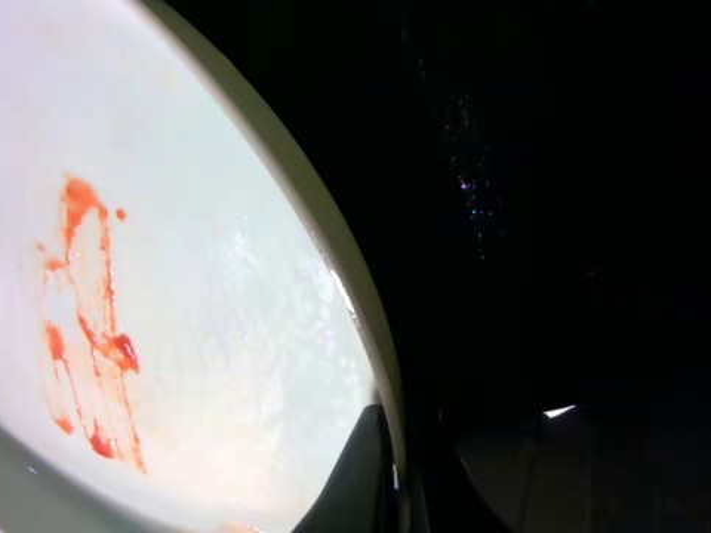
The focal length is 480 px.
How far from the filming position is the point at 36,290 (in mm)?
142

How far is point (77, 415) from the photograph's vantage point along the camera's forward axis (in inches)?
6.41

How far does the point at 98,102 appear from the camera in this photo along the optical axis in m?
0.105

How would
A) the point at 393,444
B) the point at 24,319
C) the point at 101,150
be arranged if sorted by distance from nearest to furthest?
the point at 393,444 → the point at 101,150 → the point at 24,319

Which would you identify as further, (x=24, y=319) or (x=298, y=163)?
(x=24, y=319)

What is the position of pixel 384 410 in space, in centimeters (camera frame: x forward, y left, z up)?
(8.6, -0.5, -2.6)

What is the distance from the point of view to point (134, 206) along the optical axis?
113 millimetres

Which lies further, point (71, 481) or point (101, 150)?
point (71, 481)

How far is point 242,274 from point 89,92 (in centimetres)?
5.0

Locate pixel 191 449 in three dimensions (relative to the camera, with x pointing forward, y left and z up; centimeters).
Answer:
(14.3, 4.8, -5.4)

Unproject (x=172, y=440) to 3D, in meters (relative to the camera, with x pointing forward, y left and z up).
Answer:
(0.146, 0.054, -0.052)

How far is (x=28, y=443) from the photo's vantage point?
18.3 centimetres

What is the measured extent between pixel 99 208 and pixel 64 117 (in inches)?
0.83

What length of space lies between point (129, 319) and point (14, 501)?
115mm

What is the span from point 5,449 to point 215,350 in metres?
0.126

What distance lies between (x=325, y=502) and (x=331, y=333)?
0.042 m

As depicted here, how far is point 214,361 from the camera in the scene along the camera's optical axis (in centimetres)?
12.2

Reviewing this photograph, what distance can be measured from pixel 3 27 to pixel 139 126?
0.125 ft

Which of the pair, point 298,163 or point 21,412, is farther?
point 21,412

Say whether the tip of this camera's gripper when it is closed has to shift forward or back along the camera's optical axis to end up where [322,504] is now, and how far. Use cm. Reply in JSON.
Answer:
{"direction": "back", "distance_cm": 3.4}

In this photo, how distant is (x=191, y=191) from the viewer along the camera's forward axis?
0.104 m

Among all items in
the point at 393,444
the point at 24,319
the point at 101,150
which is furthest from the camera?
the point at 24,319

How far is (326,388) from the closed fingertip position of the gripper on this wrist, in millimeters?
18

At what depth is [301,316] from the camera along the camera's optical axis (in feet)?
0.332

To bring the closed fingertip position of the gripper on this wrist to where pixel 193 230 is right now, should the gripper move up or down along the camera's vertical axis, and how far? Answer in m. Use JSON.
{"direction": "up", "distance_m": 0.042}

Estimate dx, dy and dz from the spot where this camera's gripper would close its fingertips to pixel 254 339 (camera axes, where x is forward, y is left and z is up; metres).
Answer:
(0.017, 0.029, 0.018)

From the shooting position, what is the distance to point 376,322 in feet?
0.283
